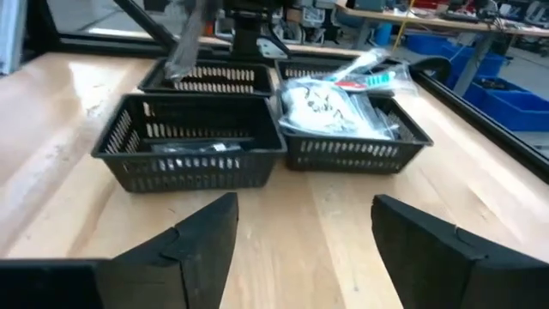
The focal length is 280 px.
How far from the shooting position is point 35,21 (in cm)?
46.3

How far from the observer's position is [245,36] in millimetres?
524

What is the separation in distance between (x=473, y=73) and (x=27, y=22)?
313.9 centimetres

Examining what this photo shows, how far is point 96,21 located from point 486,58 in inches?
165.92

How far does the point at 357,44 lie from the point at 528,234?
2431 millimetres

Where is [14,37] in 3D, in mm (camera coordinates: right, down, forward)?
(-406, -183, 424)

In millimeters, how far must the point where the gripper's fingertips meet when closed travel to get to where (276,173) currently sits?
188

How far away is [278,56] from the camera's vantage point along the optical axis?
0.552 meters

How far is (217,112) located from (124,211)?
146mm

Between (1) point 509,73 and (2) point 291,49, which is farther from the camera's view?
(1) point 509,73

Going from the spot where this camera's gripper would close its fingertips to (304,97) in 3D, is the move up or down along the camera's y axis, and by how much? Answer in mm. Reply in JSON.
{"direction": "up", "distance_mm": 79}

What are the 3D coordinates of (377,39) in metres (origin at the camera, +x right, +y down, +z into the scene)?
(1.400, -1.601, 3.805)

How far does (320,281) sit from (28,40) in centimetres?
60.3

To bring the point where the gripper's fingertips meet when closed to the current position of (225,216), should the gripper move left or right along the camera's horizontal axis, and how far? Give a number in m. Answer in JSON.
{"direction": "left", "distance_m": 0.026}

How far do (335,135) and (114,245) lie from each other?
0.213 metres

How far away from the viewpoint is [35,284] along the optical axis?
0.115 ft

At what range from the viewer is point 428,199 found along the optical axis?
0.289 meters

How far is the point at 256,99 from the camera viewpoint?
1.058 feet

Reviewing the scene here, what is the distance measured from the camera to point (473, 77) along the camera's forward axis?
2.673 metres

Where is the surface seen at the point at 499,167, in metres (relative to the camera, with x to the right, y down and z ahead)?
(0.290, 0.016, 0.354)

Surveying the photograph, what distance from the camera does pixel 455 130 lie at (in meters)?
0.425

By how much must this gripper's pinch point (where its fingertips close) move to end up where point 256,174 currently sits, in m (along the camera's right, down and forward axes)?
(-0.029, -0.001, 0.148)

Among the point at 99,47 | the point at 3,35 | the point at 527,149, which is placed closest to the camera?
the point at 527,149

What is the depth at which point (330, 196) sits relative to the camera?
10.88 inches

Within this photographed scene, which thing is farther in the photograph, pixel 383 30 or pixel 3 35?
pixel 383 30

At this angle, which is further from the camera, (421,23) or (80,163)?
(421,23)

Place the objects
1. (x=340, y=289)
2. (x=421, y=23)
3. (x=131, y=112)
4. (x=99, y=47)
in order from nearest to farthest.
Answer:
1. (x=340, y=289)
2. (x=131, y=112)
3. (x=99, y=47)
4. (x=421, y=23)
